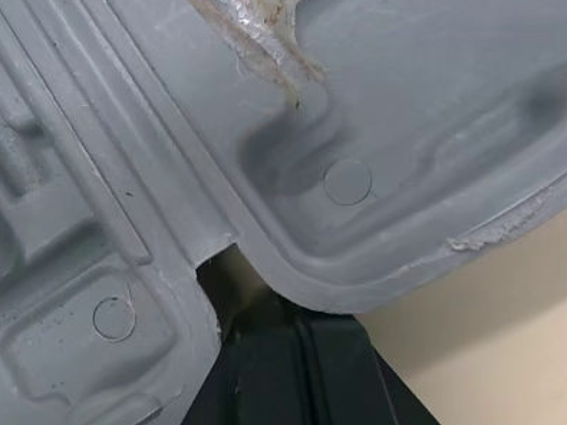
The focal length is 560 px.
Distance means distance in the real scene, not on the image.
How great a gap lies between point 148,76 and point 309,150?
0.027 metres

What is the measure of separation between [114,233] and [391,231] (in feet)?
0.136

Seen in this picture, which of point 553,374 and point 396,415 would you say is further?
point 553,374

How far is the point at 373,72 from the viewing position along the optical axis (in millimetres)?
93

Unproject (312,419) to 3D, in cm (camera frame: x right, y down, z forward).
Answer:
(0.3, 2.4, 6.3)

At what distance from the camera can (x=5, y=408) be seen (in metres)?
0.089

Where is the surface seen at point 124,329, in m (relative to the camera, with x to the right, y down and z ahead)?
(-0.026, 0.019, 0.088)

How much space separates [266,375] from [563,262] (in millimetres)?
61

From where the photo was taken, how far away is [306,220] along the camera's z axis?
88 mm

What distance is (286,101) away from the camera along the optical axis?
8.7 centimetres

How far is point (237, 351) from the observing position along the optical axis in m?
0.074

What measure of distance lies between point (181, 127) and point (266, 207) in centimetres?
1.8

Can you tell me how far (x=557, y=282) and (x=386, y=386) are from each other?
1.90 inches

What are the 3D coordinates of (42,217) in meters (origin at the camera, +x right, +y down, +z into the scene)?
(-0.039, 0.001, 0.087)

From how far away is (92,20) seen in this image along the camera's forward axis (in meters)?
0.088

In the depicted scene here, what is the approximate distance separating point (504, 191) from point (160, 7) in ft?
0.192

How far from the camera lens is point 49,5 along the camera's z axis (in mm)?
89

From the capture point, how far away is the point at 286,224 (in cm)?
8.6

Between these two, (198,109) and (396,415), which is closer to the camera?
(396,415)

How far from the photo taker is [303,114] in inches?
3.53
